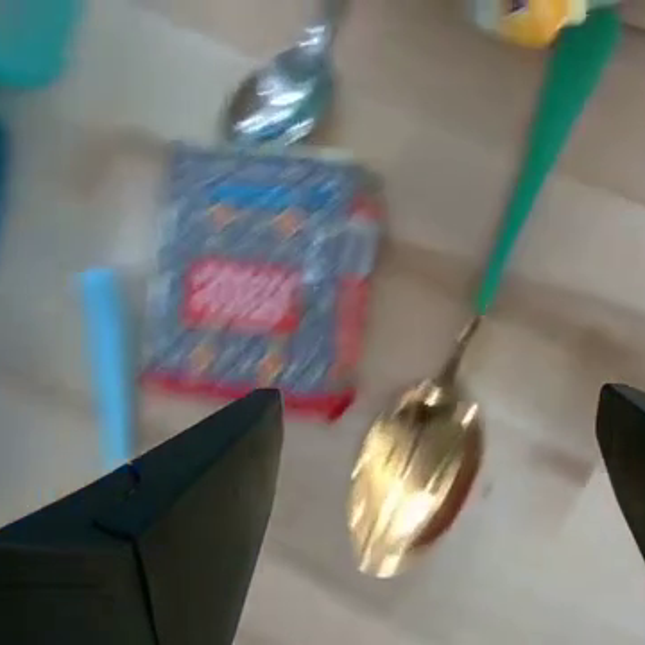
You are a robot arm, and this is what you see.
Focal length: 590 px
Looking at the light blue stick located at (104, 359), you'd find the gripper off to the right in this shot.
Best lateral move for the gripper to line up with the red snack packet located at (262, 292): left.
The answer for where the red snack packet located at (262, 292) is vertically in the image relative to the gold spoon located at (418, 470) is up.
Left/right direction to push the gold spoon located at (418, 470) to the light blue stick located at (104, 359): left.
